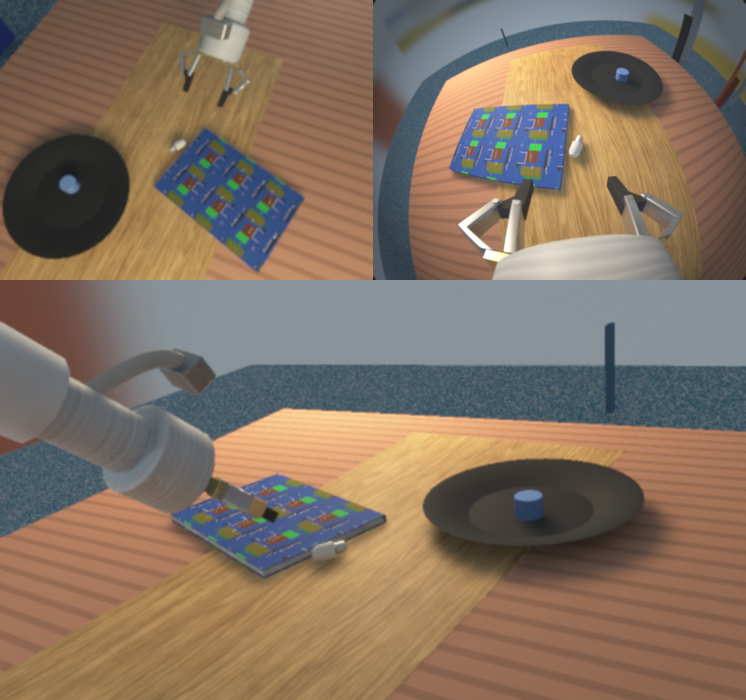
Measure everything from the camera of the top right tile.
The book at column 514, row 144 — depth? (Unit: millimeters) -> I'd estimate 239 millimeters.
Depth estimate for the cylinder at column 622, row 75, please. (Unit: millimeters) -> It's 278 millimeters away.
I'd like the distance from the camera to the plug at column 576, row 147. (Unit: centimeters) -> 21 centimeters, roughly.
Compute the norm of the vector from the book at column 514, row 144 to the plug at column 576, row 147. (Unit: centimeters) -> The distance is about 11 centimeters.
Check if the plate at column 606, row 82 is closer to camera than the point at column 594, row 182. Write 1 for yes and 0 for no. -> 0
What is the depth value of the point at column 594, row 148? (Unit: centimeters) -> Estimated at 23 centimeters.
